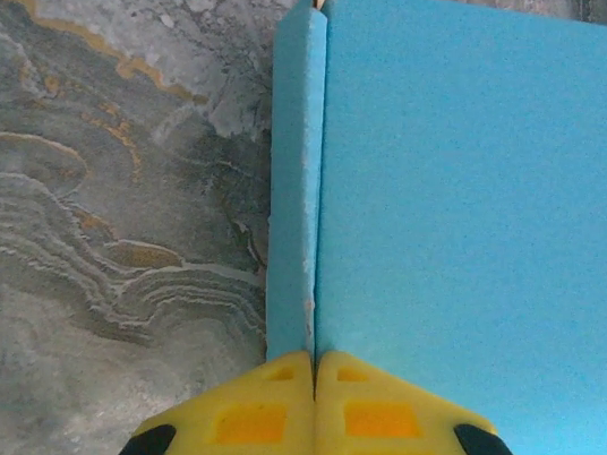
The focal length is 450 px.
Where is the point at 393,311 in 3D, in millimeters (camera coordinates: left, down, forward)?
(-20, 19, 100)

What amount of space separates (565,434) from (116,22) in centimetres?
15.0

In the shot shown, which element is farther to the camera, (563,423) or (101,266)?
(563,423)

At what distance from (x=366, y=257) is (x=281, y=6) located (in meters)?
0.064

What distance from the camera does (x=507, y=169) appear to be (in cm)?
10.6

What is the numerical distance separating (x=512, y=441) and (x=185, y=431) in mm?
93

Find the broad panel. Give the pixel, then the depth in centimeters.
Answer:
(480, 223), 10.5 centimeters

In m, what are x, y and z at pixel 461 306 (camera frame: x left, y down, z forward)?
(-0.038, 0.019, 0.106)

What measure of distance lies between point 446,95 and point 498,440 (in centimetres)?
7.0

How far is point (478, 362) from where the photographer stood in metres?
0.109

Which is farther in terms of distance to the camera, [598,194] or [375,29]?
[598,194]

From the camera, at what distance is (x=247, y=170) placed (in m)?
0.108

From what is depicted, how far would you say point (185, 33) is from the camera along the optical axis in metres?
0.093

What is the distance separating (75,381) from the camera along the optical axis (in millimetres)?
91

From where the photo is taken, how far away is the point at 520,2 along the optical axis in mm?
173

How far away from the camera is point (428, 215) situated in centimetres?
10.1

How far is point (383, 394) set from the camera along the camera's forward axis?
0.073 meters
